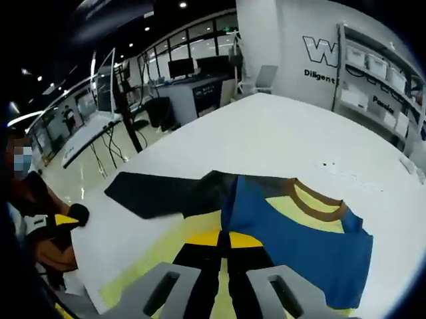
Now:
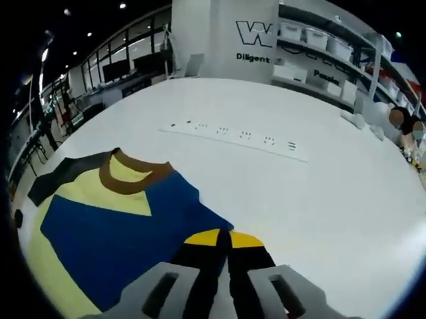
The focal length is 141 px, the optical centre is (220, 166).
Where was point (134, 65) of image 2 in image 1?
[197, 64]
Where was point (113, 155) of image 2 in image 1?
[296, 185]
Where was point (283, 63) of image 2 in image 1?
[348, 87]
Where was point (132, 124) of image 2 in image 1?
[280, 148]
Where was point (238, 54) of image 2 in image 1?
[306, 71]
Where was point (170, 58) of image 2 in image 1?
[239, 65]
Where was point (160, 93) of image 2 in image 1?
[272, 111]
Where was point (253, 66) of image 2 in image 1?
[320, 84]
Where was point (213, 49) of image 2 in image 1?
[282, 62]
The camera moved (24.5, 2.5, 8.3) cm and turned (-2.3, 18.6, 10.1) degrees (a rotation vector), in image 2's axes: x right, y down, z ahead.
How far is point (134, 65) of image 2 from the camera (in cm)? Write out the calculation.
In image 1: (197, 64)
Lens distortion: too large to triangulate
Depth ≈ 228.3 cm
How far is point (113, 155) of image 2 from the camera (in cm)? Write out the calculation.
In image 1: (296, 185)
Lens distortion: too large to triangulate
Depth ≈ 18.7 cm
